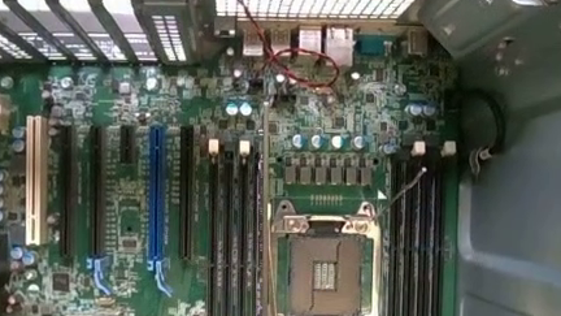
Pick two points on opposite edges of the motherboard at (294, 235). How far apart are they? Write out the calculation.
Physical size ≈ 30.7 cm
Endpoints: (9, 260), (454, 222)
Size in pixels = √((454 - 9)² + (260 - 222)²) = 447 px
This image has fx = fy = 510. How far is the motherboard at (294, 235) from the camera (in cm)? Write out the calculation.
Depth = focal length · physical size / size in pixels = 510 · 30.7 / 447 = 35.0 cm
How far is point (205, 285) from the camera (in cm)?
35.4
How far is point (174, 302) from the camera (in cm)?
35.4
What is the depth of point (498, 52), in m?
0.282
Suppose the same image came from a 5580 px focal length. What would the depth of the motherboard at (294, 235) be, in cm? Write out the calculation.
Depth = focal length · physical size / size in pixels = 5580 · 30.7 / 447 = 383.2 cm
